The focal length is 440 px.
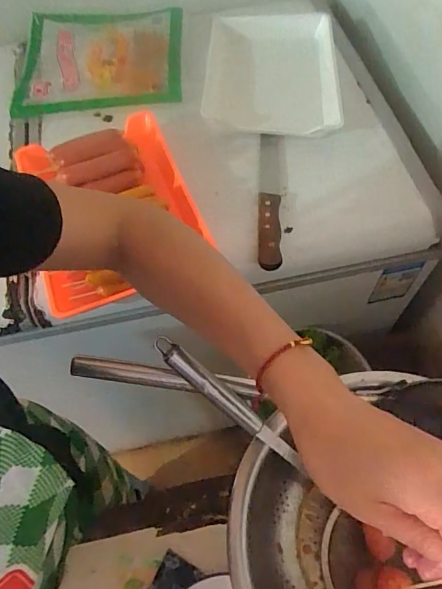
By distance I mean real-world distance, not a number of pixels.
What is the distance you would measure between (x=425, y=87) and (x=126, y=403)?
1.16m

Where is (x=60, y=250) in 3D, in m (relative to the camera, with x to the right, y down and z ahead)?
(-0.117, -0.033, 0.325)

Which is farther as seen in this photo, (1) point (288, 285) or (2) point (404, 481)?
(1) point (288, 285)

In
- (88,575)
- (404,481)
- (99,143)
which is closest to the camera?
(404,481)

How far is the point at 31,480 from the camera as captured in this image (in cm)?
27.5

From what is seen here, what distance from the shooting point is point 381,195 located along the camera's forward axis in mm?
615

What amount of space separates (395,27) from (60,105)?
0.81 m

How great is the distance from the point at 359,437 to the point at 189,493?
0.33m

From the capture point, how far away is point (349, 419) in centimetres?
25.8

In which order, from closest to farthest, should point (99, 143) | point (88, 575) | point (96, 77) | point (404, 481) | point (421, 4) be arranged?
point (404, 481) < point (88, 575) < point (99, 143) < point (96, 77) < point (421, 4)

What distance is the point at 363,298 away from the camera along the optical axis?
0.71 meters

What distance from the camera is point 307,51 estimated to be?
33.45 inches

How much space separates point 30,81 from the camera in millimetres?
791

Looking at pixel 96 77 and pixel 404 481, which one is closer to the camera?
pixel 404 481

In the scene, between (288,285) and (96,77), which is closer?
(288,285)

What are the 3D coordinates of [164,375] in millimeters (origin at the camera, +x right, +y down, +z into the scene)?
(-49, 70, 385)

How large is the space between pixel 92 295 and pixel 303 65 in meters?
0.66

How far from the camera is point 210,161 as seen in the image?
67.5 cm

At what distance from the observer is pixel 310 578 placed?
15.74 inches

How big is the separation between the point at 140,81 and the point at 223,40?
229 mm

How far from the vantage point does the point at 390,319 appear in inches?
31.20

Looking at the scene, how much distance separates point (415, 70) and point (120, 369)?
3.933 feet

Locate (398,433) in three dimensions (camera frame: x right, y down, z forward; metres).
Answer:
(0.097, 0.076, 0.242)
